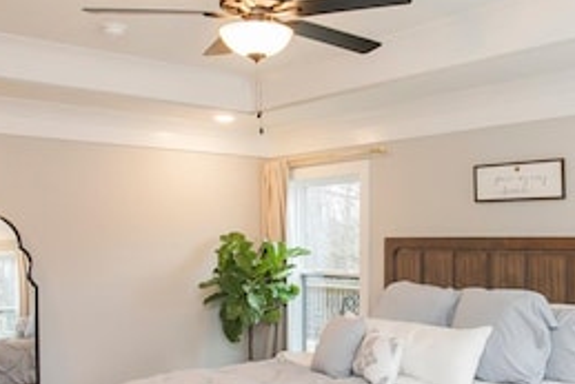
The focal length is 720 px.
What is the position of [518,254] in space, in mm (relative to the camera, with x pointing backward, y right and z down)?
(-4129, 1373, 368)

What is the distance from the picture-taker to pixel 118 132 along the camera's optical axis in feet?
17.7

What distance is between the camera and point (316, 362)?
3.73m

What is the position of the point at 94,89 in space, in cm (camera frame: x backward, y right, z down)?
(-453, -114, -60)

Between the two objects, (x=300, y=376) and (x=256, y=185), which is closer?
(x=300, y=376)

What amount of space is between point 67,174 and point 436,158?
2544 millimetres

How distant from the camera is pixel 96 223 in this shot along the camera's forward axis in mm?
5300

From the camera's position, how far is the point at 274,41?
9.21 feet

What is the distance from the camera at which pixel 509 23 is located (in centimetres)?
344

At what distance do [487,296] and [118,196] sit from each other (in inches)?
114

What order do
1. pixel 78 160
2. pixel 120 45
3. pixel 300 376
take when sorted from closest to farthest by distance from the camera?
pixel 300 376 → pixel 120 45 → pixel 78 160

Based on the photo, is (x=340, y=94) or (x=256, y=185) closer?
(x=340, y=94)

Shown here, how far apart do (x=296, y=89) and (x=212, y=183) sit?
1.35 meters

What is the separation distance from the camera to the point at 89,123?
5.27 metres

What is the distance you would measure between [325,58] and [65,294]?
2425 millimetres

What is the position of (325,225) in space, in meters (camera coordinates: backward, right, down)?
(-5.82, 0.32, 0.28)

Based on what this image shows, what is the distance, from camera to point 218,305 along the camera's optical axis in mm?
5809

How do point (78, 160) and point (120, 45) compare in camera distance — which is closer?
point (120, 45)

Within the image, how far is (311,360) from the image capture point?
3.91m

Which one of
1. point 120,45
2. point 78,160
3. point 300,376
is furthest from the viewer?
point 78,160

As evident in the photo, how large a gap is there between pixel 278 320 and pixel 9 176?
2224 mm

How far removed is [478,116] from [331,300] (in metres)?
2.01

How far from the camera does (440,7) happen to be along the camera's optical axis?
138 inches
